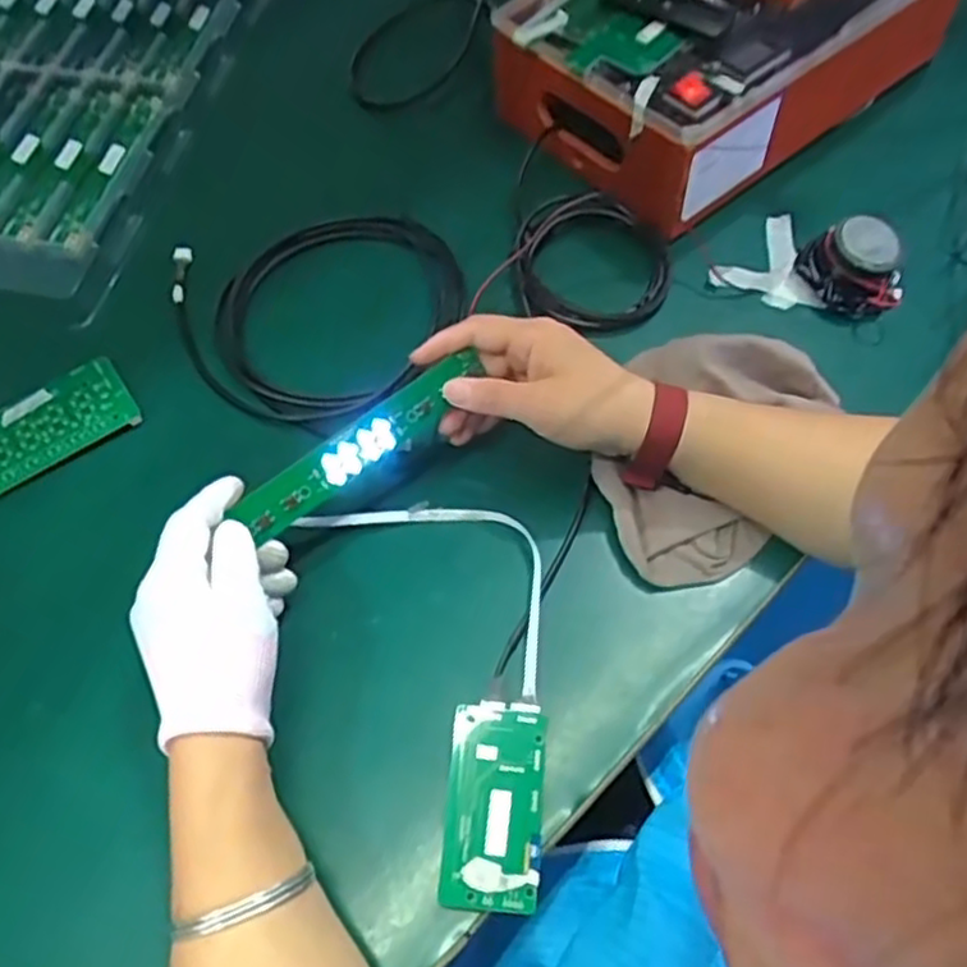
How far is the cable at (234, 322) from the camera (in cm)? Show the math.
Endpoints: (169, 298), (465, 298)
Actual size ≈ 21.0 cm
Size in pixels = 465 - 169 = 296 px
Focal length ≈ 830 px
Distance = focal length · actual size / size in pixels = 830 · 21.0 / 296 = 58.9 cm
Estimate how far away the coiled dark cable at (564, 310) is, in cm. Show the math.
Endpoints: (514, 262), (671, 262)
Actual size ≈ 11.5 cm
Size in pixels = 671 - 514 = 157 px
Distance = focal length · actual size / size in pixels = 830 · 11.5 / 157 = 60.8 cm
